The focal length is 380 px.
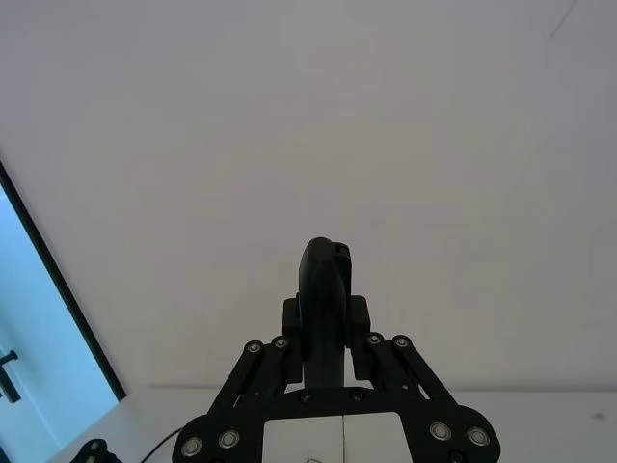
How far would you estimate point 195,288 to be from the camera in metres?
0.664

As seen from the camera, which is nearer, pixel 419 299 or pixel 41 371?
pixel 419 299

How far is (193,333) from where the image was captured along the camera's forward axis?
0.713 m

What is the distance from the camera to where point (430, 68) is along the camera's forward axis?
0.383 metres

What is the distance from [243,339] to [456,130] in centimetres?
48.0

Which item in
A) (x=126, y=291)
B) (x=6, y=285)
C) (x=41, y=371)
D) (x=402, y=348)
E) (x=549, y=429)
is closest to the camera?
(x=402, y=348)

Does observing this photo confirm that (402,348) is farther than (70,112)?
No

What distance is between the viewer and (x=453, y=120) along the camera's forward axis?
0.394m

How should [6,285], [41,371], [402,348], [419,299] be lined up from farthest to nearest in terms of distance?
[41,371] > [6,285] > [419,299] > [402,348]

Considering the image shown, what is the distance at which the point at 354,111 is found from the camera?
1.419 feet

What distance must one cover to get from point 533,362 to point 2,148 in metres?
0.946

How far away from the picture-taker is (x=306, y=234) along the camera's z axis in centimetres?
52.6

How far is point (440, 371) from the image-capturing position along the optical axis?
1.675 ft

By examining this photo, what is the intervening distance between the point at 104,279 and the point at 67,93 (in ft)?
1.169

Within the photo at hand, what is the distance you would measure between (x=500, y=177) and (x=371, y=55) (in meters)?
0.187

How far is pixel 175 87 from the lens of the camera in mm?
515

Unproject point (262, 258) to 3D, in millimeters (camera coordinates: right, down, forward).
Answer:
(-72, 40, 574)

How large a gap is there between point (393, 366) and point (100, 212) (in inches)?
27.06

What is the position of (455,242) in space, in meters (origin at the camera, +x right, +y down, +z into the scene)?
(0.169, 0.013, 0.440)

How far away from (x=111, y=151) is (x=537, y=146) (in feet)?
1.966

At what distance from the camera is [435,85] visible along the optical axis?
38.8 centimetres

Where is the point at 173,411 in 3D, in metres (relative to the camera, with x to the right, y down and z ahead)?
(-0.252, 0.330, 0.690)

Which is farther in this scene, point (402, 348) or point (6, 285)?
point (6, 285)
